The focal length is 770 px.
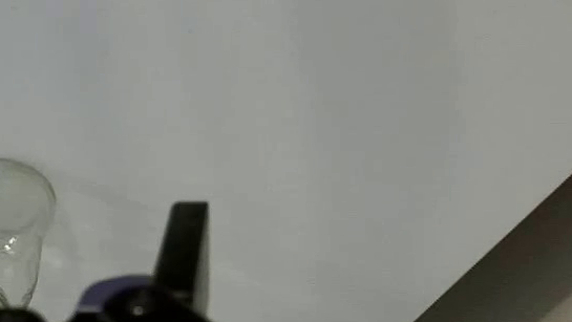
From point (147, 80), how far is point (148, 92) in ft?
0.037

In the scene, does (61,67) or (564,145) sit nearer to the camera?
(61,67)

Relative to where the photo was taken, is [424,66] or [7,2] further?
[424,66]

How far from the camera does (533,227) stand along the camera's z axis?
3.336 feet

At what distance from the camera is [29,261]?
1.839 ft

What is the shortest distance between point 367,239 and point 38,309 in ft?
1.057

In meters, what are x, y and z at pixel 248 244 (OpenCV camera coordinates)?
(-0.036, 0.080, 0.732)

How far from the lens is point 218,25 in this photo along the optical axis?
0.627m

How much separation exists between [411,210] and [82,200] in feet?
1.003

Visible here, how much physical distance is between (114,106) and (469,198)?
13.44 inches

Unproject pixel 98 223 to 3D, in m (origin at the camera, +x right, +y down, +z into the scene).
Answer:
(-0.171, 0.057, 0.702)

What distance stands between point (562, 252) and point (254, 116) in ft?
1.641

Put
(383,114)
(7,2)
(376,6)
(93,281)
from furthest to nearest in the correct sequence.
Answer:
(93,281), (383,114), (376,6), (7,2)

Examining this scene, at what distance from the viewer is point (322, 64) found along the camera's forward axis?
65.5cm

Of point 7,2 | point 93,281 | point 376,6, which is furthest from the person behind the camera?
point 93,281

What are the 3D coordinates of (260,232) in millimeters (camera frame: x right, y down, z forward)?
(-24, 67, 728)

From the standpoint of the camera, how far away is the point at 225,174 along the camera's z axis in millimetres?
694

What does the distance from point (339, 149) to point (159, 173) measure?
6.43 inches

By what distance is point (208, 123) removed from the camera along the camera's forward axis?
668mm

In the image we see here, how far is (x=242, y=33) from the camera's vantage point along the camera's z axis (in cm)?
63.3

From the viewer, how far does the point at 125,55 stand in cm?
62.9

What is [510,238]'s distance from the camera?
3.394 ft
